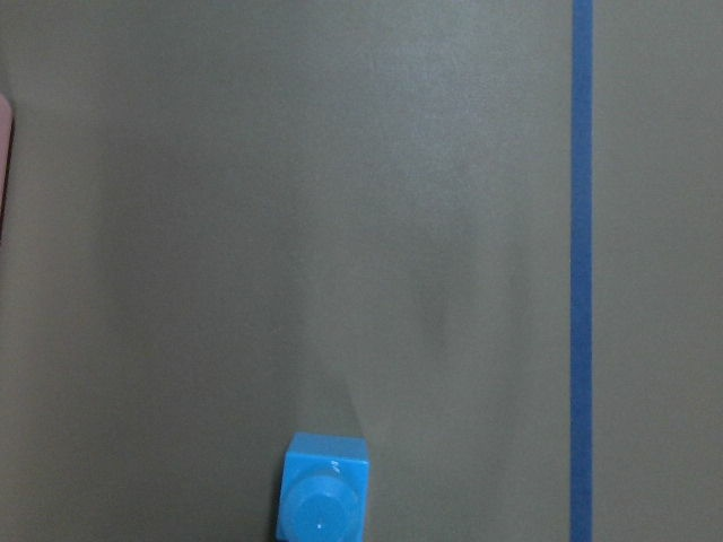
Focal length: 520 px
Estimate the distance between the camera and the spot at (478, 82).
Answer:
about 25.1 centimeters
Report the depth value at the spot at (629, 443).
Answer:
about 23.5 centimeters
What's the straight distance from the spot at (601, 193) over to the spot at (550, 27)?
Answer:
about 8.6 centimeters
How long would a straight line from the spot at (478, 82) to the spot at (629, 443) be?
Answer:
about 18.1 centimeters
